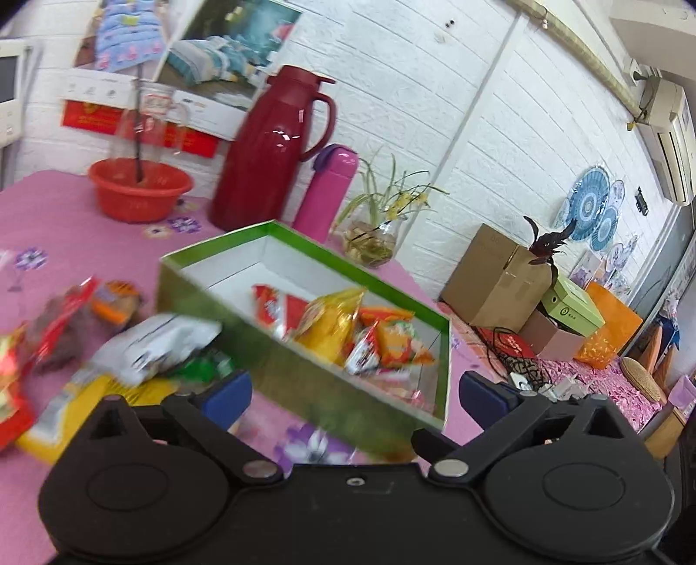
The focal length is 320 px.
the spot at (368,158) distance from viewpoint: 0.641 m
the spot at (118,343) or the spot at (190,186) farther away: the spot at (190,186)
depth to the spot at (148,68): 0.370 m
distance camera to the spot at (530,255): 0.738 m
straight-line distance the spot at (368,158) to the spot at (530,255): 0.468 m
the spot at (587,333) vs the spot at (508,449) farther: the spot at (587,333)
distance the spot at (148,68) to the spot at (190,186): 0.262 m
Euclidean distance the spot at (587,333) to the spot at (508,449): 1.153 m
